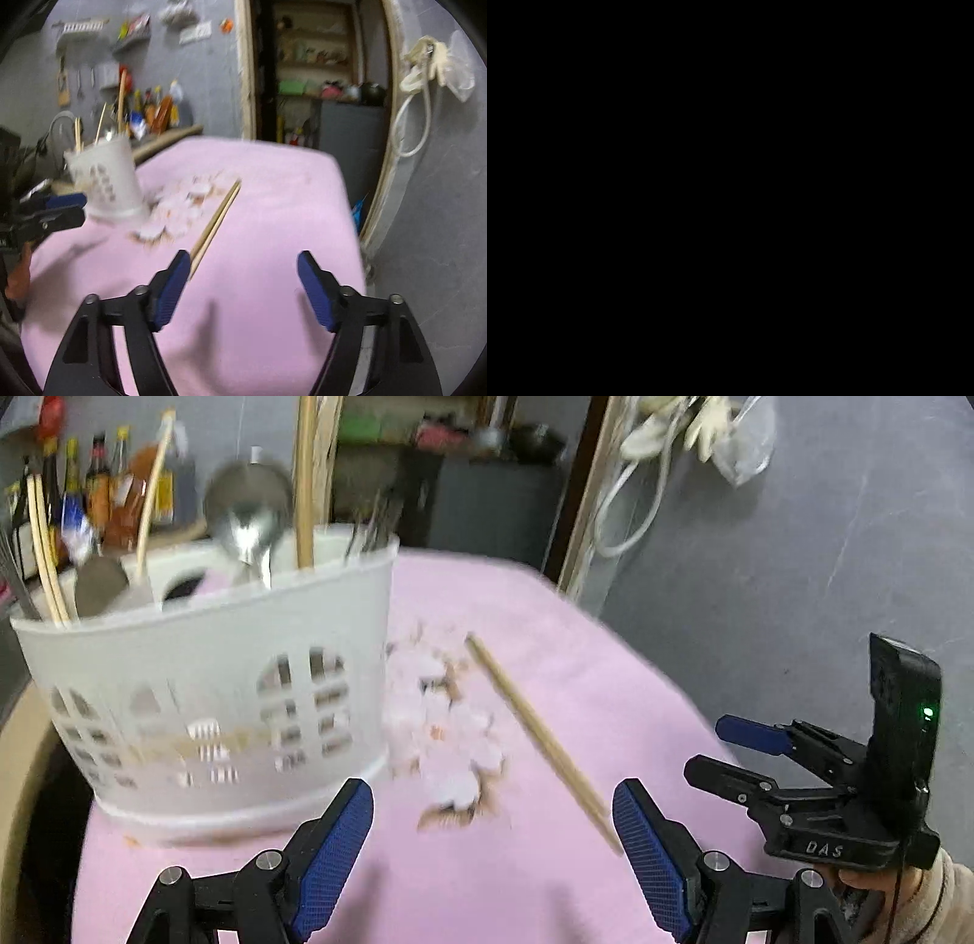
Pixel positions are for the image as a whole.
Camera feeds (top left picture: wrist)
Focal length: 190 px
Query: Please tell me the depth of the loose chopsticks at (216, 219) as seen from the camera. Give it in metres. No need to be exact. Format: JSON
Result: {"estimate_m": 0.25}
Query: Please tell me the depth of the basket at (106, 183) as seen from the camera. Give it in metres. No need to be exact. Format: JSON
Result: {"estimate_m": 0.21}
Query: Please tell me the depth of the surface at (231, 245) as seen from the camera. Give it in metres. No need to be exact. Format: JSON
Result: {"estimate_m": 0.21}
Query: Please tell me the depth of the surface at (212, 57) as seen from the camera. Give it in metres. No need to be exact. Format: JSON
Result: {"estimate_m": 0.66}
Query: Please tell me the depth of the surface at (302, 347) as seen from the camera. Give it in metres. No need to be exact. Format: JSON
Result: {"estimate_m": 0.11}
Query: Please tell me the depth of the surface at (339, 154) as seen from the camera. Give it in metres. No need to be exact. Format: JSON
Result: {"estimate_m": 1.06}
